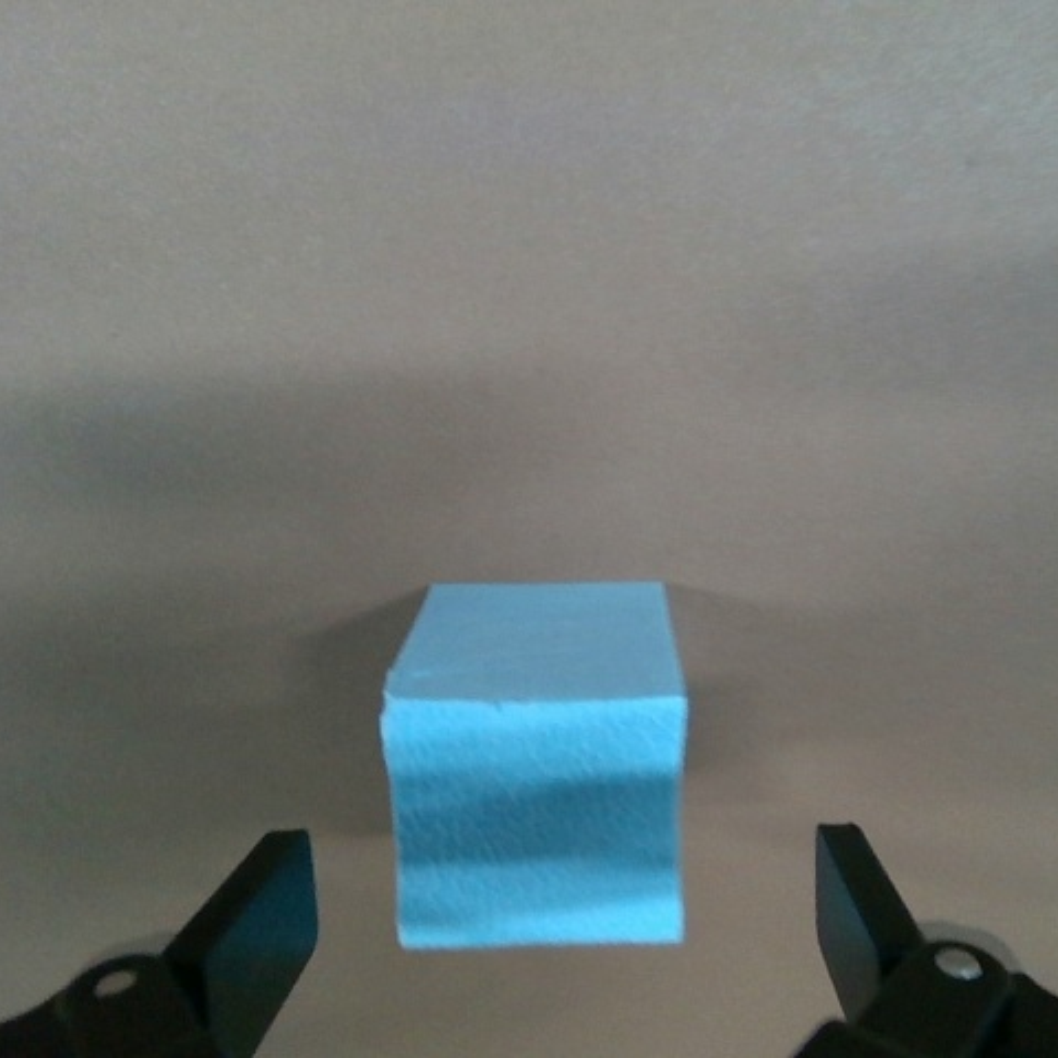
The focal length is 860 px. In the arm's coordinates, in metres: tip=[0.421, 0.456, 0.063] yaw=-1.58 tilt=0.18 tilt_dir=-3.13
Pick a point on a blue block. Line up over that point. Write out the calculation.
Blue block: at (541, 759)
Going straight down, the gripper lands at: (566, 842)
Error right in the image: about -0.003 m
Error up in the image: about 0.024 m
Image right, in the arm's axes = (cos(yaw), sin(yaw)) = (cos(-1.58), sin(-1.58)) = (-0.009, -1.000)
Image up, in the arm's axes = (-sin(yaw), cos(yaw)) = (1.000, -0.009)
Move = error right * image right + error up * image up = -0.003 * (-0.009, -1.000) + 0.024 * (1.000, -0.009) = (0.024, 0.003) m
Target = tip + move = (0.421, 0.456) + (0.024, 0.003) = (0.445, 0.459) m
Distance to move = sqrt(0.024^2 + 0.003^2) = 0.024 m
Lined up already (within 0.02 m)? 0.024 >= 0.02, so no
